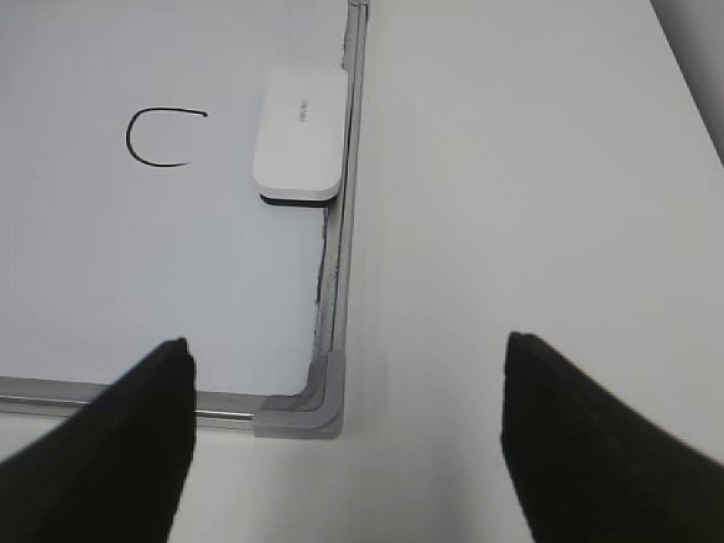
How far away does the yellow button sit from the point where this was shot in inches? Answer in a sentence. I don't see the yellow button anywhere in the frame.
From this vantage point, how far off is the eraser in inches? Tell me briefly. 16.9 inches.
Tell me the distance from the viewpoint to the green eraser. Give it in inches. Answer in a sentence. I can't see the green eraser here.
